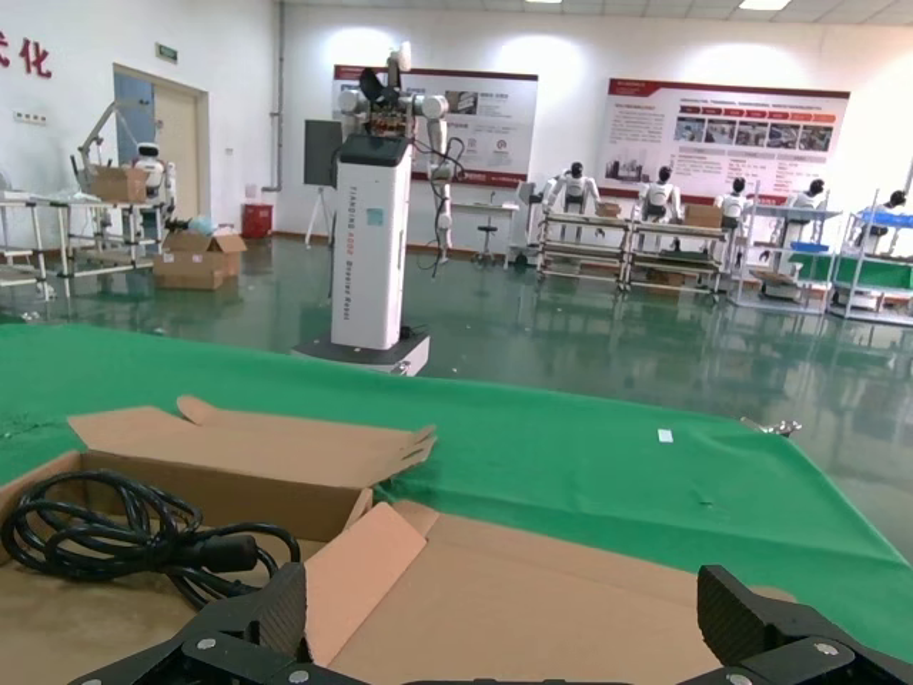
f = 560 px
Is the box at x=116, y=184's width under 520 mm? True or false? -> true
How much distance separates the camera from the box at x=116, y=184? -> The box at x=116, y=184 sits about 4.680 m away.
